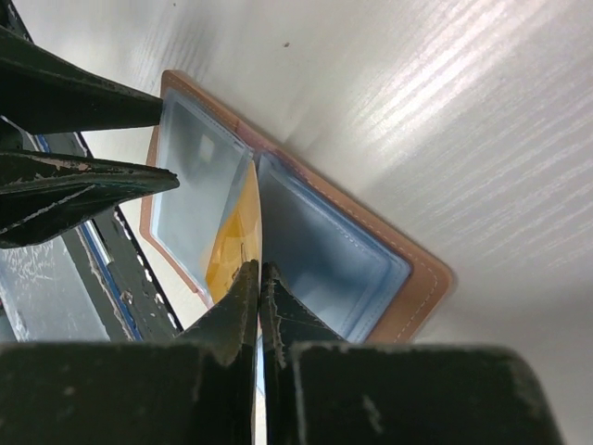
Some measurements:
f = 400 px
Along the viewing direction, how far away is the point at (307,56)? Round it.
Its depth is about 14 cm.
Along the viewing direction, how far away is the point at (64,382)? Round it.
Its depth is about 3 cm.
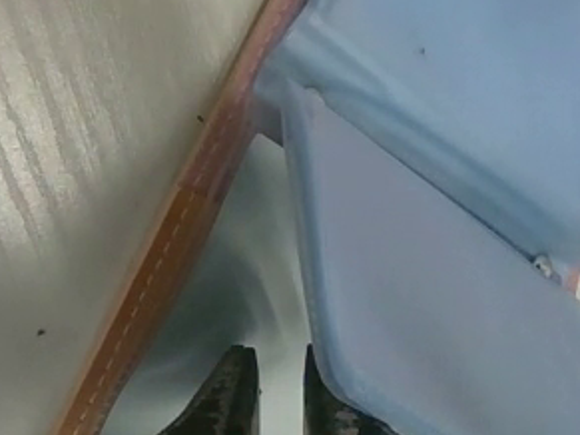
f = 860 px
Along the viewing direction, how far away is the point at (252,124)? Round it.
Its depth is about 15 cm.
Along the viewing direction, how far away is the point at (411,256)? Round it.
Its depth is about 14 cm.
